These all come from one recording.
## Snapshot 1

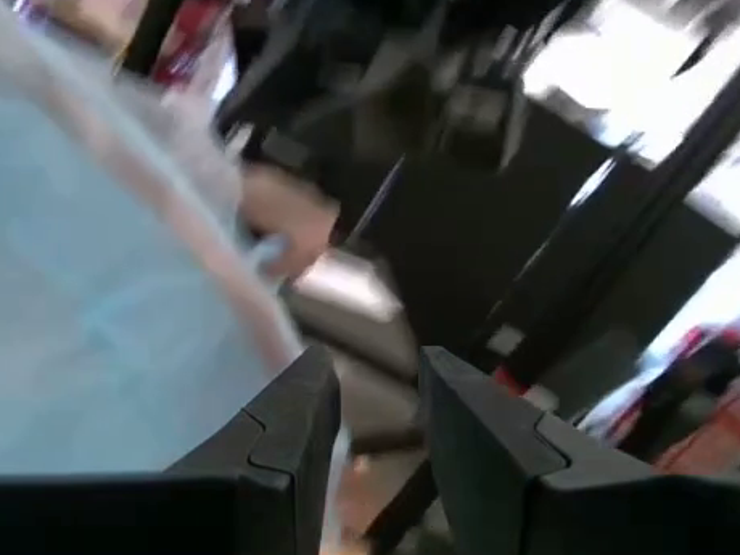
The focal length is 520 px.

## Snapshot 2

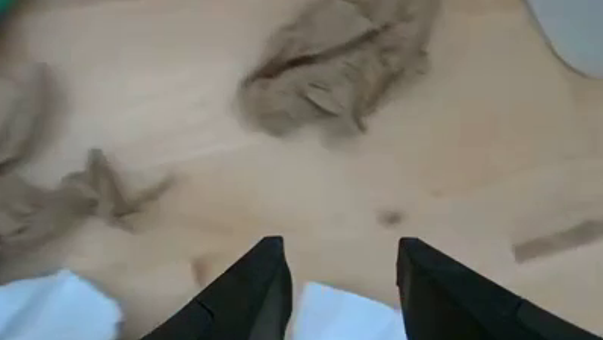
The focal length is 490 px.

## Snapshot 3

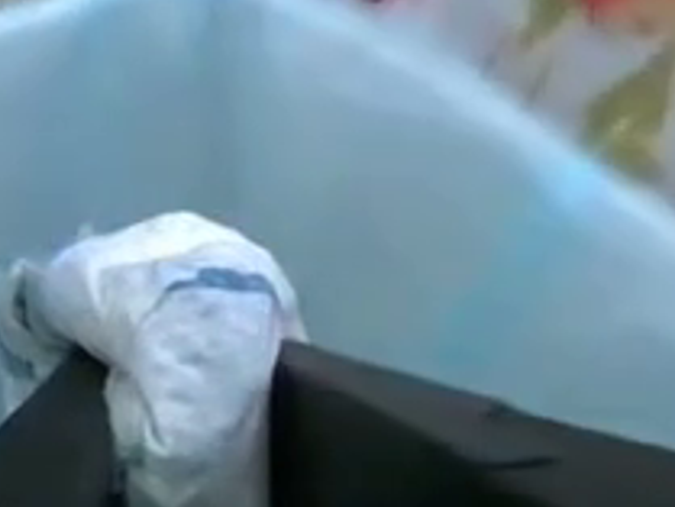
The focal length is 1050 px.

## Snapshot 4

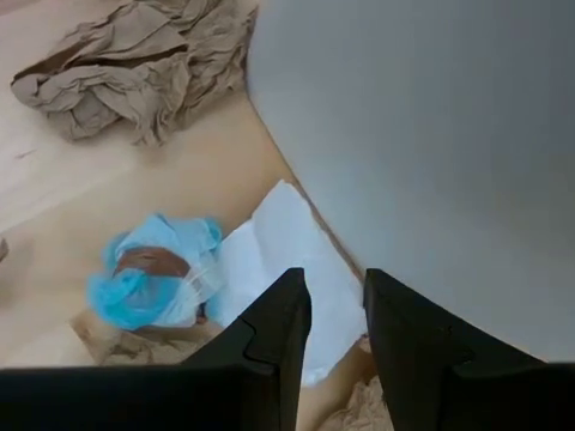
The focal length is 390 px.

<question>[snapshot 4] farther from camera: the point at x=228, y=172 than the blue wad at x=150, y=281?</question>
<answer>Yes.</answer>
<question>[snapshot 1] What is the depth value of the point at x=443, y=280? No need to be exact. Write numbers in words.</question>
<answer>Two hundred fifty-eight centimetres.</answer>
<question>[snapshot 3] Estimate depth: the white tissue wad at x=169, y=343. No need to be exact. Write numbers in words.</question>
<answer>Nine centimetres.</answer>
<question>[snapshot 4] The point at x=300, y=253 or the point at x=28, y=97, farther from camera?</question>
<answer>The point at x=300, y=253.</answer>
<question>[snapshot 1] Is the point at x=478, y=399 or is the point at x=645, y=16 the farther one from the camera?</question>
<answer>The point at x=645, y=16.</answer>
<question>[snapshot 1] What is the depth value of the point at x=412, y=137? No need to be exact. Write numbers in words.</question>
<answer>Twenty-seven centimetres.</answer>
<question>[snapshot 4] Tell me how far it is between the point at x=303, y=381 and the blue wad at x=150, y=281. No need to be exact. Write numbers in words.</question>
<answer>Nine centimetres.</answer>
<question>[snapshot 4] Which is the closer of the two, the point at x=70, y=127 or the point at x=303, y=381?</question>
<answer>The point at x=70, y=127.</answer>
